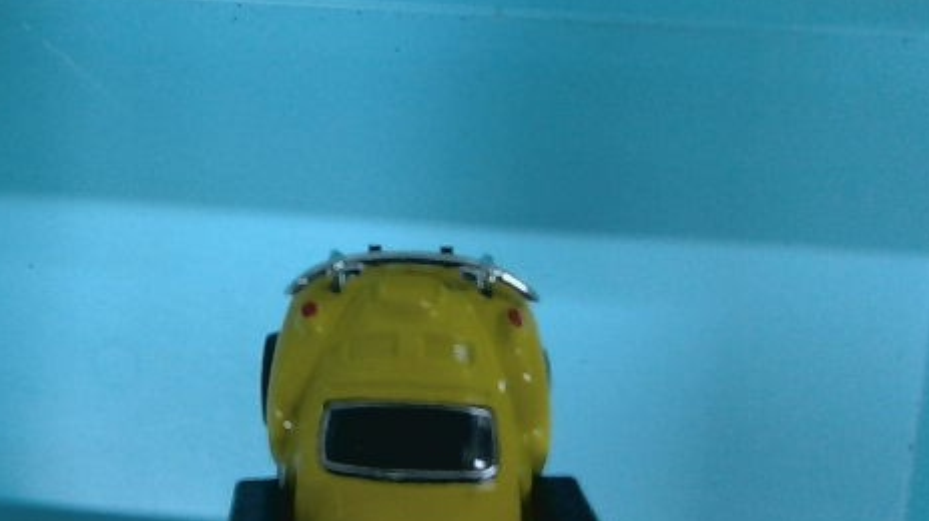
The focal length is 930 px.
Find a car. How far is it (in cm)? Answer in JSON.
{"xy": [404, 381], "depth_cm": 14.3}
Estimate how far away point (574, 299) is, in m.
0.270
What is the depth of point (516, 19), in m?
0.262
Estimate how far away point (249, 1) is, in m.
0.265
